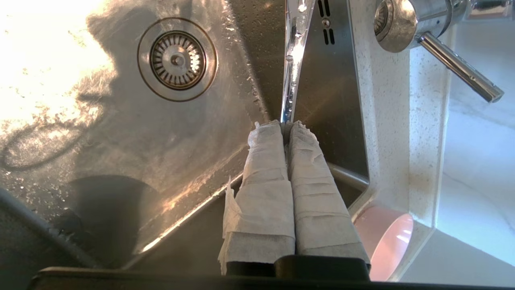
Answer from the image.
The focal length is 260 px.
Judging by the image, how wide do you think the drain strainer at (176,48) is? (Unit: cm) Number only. 11.5
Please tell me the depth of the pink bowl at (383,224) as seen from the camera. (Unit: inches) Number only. 14.1
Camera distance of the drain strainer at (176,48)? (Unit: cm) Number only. 37.5
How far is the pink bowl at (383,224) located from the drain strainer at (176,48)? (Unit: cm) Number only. 38.6
